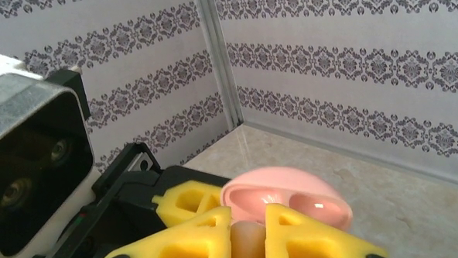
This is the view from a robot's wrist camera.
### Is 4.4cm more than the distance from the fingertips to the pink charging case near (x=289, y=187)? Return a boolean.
True

